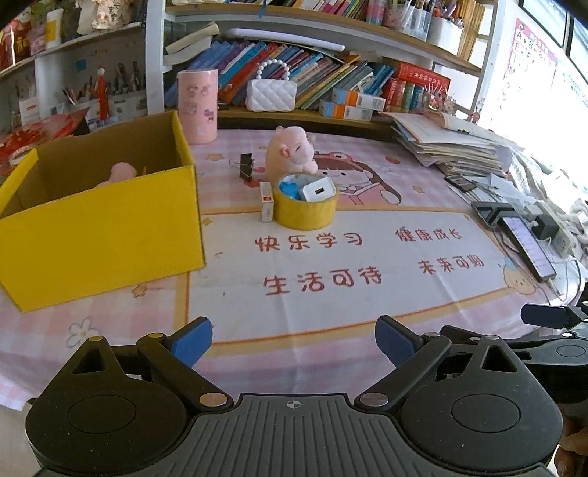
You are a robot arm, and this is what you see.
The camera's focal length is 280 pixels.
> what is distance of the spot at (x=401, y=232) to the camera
38.2 centimeters
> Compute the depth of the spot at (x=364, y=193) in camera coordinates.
45.2 centimeters
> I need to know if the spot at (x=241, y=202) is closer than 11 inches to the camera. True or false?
false
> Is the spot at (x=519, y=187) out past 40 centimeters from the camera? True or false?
true
